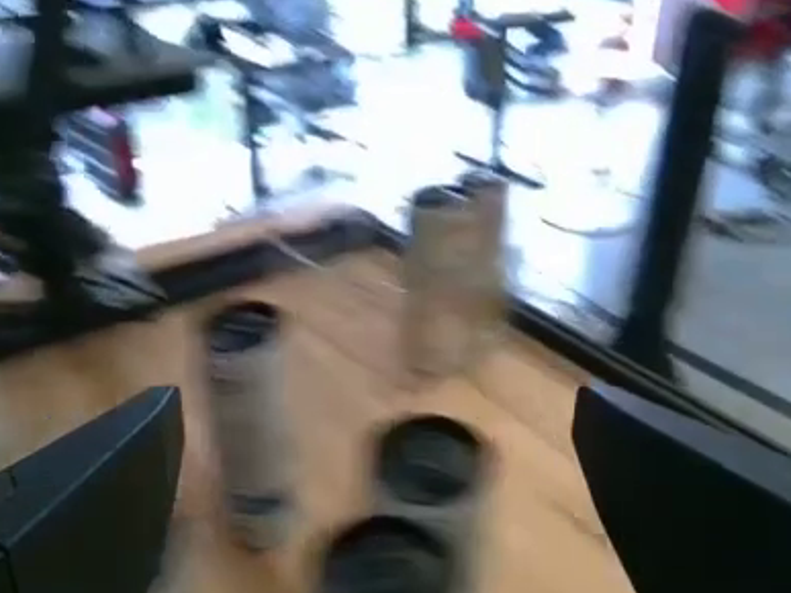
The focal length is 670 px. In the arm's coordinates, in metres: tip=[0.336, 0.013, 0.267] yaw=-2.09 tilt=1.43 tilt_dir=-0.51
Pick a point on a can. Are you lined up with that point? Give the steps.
Can: at (242, 330)
Where the gripper would land, going straight down: below the image
Error right in the image ≈ -0.064 m
Error up in the image ≈ 0.229 m
Image right, in the arm's axes = (cos(yaw), sin(yaw)) = (cos(-2.09), sin(-2.09)) = (-0.496, -0.868)
Image up, in the arm's axes = (-sin(yaw), cos(yaw)) = (0.868, -0.496)
Move = error right × image right + error up × image up = -0.064 × (-0.496, -0.868) + 0.229 × (0.868, -0.496) = (0.231, -0.058) m
Target = tip + move = (0.336, 0.013) + (0.231, -0.058) = (0.567, -0.045) m
Length of the move = √(0.231² + (-0.058)²) = 0.238 m
Lined up (within 0.02 m)? 0.238 ≥ 0.02, so no
